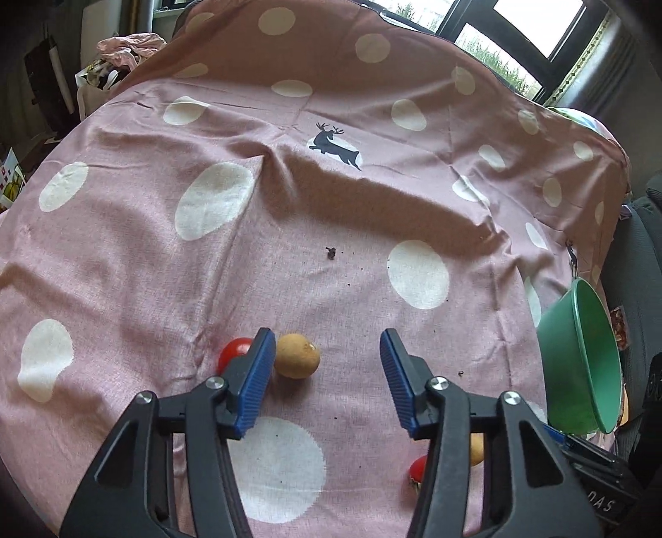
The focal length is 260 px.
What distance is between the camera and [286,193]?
0.634 feet

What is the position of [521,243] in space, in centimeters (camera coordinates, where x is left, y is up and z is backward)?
(-29.6, 4.3, -31.4)

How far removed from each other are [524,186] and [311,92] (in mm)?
464

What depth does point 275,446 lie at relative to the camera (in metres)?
0.12

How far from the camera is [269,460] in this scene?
0.11m

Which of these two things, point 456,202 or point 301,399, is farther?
point 456,202

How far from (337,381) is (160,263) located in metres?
0.14

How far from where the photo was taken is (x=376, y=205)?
21.9 cm

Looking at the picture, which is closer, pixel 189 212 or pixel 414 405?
pixel 414 405

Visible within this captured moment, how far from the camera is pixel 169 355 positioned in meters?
0.10

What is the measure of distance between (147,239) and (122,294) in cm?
4.3

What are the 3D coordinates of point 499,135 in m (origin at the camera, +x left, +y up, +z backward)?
(-0.358, 0.289, -0.398)

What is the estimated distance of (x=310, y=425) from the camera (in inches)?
5.11

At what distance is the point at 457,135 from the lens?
37.1 cm

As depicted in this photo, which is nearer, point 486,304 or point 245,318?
point 245,318

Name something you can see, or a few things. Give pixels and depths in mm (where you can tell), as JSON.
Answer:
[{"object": "tan round fruit", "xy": [297, 356], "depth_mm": 129}, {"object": "red tomato", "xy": [233, 352]}, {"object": "pink spotted cloth", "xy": [290, 207], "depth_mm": 198}, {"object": "bowl", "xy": [579, 356]}]

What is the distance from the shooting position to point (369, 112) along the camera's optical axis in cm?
33.3

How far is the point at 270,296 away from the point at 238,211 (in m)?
0.06
